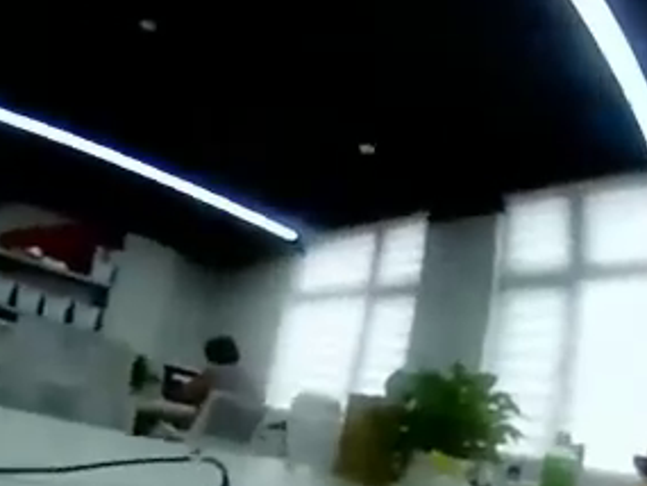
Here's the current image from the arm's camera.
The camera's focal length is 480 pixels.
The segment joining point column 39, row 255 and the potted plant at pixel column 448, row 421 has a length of 499 centimetres.
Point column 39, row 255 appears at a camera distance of 463 centimetres.
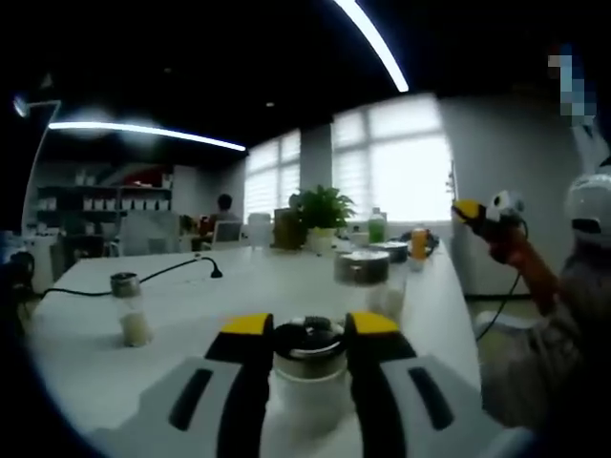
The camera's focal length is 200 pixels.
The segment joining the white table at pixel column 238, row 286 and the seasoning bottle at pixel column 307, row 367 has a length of 41 centimetres.
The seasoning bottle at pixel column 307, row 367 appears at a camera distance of 9 centimetres.
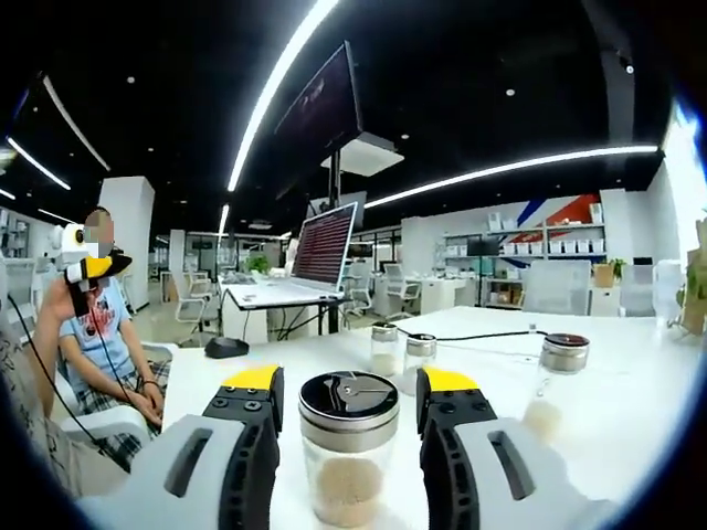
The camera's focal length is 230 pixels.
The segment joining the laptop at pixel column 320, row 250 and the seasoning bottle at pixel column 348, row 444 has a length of 64 centimetres.
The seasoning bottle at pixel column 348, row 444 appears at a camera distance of 8 centimetres.
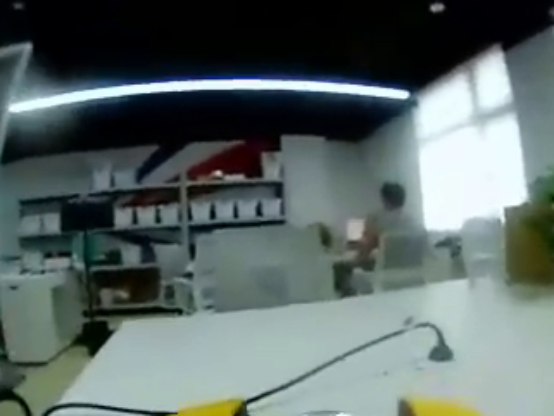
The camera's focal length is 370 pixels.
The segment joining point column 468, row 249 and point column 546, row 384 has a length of 71 centimetres.
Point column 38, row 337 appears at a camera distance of 251 centimetres.
